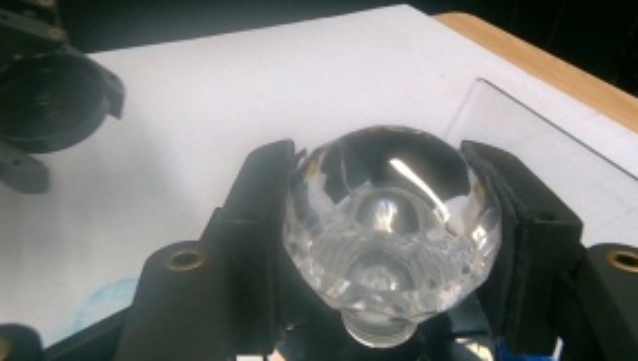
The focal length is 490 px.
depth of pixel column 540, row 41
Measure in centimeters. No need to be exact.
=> around 138 cm
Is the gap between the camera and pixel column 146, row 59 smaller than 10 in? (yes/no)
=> no
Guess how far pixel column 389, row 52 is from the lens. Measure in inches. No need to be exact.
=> around 19 in
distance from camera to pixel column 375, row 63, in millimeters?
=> around 457 mm
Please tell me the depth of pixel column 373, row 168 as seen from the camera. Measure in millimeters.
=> around 84 mm
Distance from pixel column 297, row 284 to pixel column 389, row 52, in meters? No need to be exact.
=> around 0.43 m
